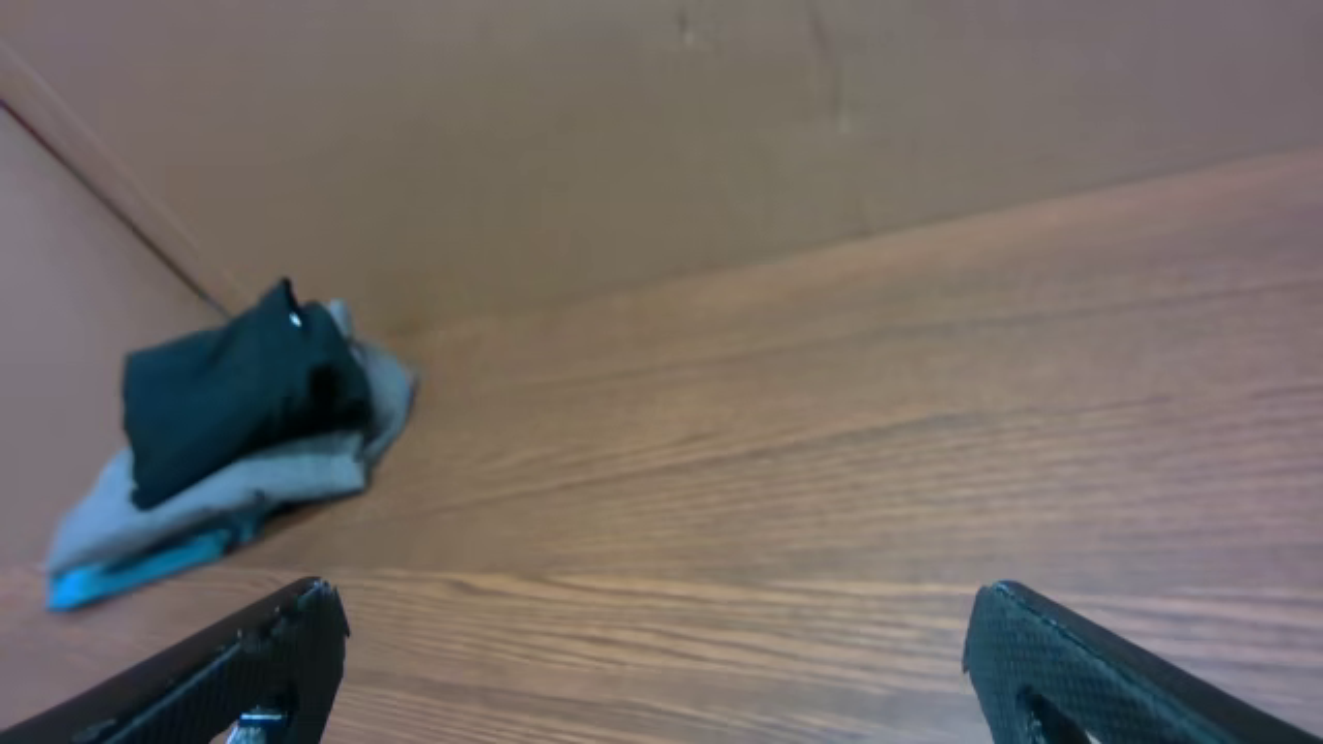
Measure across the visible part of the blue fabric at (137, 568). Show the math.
Actual size ~ 20.5 cm
Opposite edges: (49, 596), (256, 532)
Size in pixels = sqrt((256 - 49)**2 + (596 - 532)**2) = 217 px
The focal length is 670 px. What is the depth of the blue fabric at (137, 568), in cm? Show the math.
Distance = focal length * actual size / size in pixels = 670 * 20.5 / 217 = 63.3 cm
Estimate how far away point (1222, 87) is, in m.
0.468
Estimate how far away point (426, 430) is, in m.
0.638
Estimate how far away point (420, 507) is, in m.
0.536
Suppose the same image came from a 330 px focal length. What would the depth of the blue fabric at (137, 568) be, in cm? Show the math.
Distance = focal length * actual size / size in pixels = 330 * 20.5 / 217 = 31.2 cm
